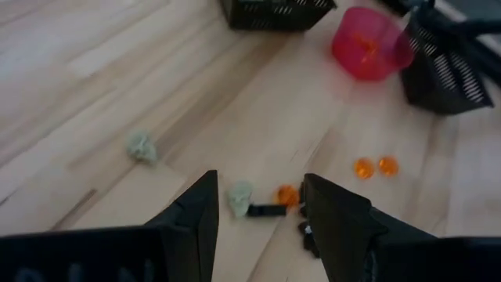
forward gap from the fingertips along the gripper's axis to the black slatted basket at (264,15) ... 262 mm
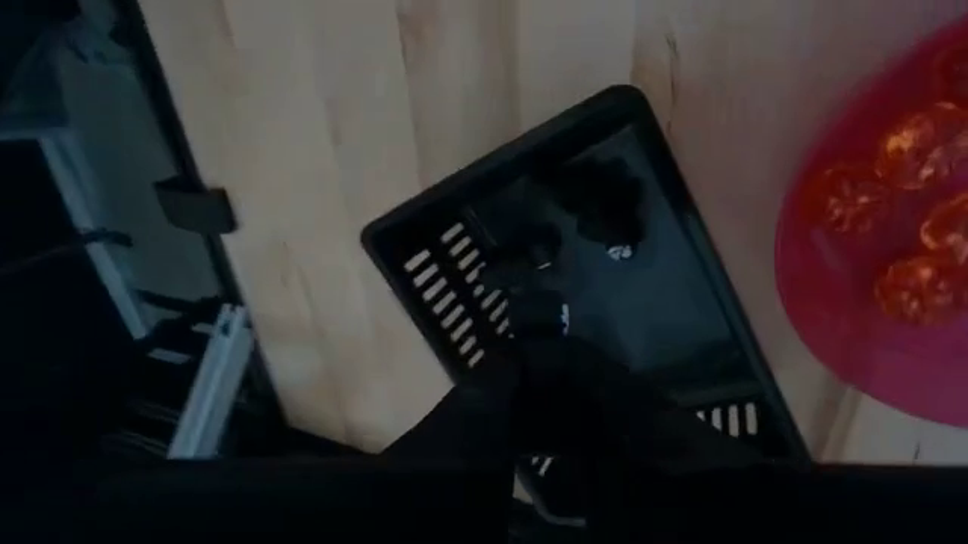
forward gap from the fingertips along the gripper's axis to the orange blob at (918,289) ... 53 mm
